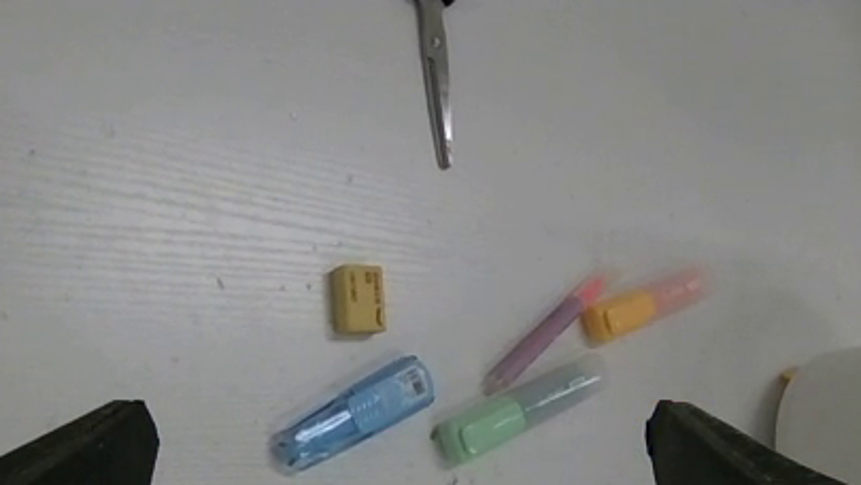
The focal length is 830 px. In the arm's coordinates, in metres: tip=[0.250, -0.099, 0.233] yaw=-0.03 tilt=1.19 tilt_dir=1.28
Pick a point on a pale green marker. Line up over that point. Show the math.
Pale green marker: pixel (504, 415)
Spot straight below the gripper: (116, 471)
Offset right in the image ≈ 0.188 m
Offset up in the image ≈ 0.032 m
Image right, in the arm's axes = (cos(yaw), sin(yaw)) = (cos(-0.03), sin(-0.03)) = (1.000, -0.030)
Image up, in the arm's axes = (-sin(yaw), cos(yaw)) = (0.030, 1.000)
Move = offset right * image right + offset up * image up = 0.188 * (1.000, -0.030) + 0.032 * (0.030, 1.000) = (0.189, 0.026) m
Goal = tip + move = (0.250, -0.099) + (0.189, 0.026) = (0.439, -0.073) m
Distance to move = sqrt(0.189^2 + 0.026^2) = 0.191 m
Lined up already (within 0.02 m)? 0.191 >= 0.02, so no
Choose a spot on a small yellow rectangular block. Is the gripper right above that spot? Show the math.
Small yellow rectangular block: pixel (358, 283)
Spot straight below the gripper: (116, 471)
Offset right in the image ≈ 0.102 m
Offset up in the image ≈ 0.090 m
Image right, in the arm's axes = (cos(yaw), sin(yaw)) = (cos(-0.03), sin(-0.03)) = (1.000, -0.030)
Image up, in the arm's axes = (-sin(yaw), cos(yaw)) = (0.030, 1.000)
Move = offset right * image right + offset up * image up = 0.102 * (1.000, -0.030) + 0.090 * (0.030, 1.000) = (0.105, 0.087) m
Goal = tip + move = (0.250, -0.099) + (0.105, 0.087) = (0.355, -0.012) m
Distance to move = sqrt(0.105^2 + 0.087^2) = 0.136 m
Lined up (within 0.02 m)? 0.136 >= 0.02, so no
